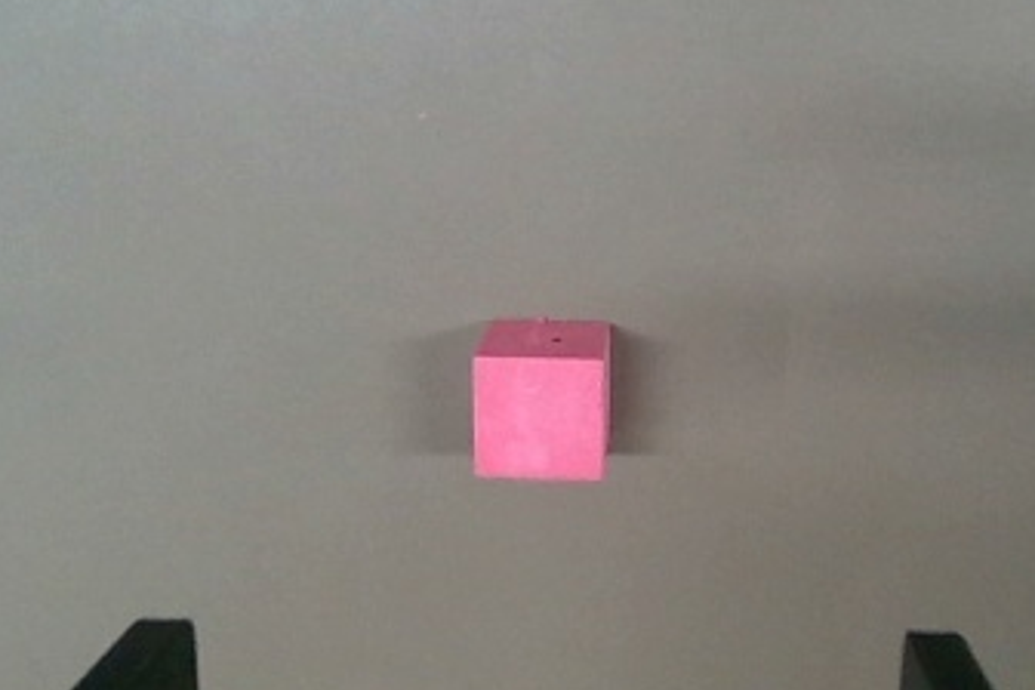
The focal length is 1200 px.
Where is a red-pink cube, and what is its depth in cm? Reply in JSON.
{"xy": [537, 371], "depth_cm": 54.3}
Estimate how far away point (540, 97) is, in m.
0.574
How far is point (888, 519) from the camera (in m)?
0.616
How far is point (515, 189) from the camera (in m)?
0.584
